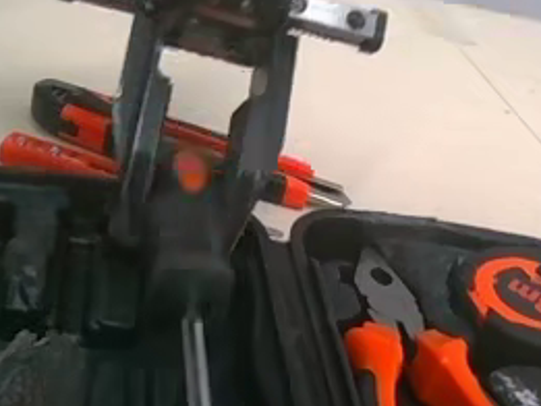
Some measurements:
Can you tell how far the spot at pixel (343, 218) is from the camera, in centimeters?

Roughly 30.9 centimeters.

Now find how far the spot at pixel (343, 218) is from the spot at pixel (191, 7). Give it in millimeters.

That's roughly 99 millimeters.

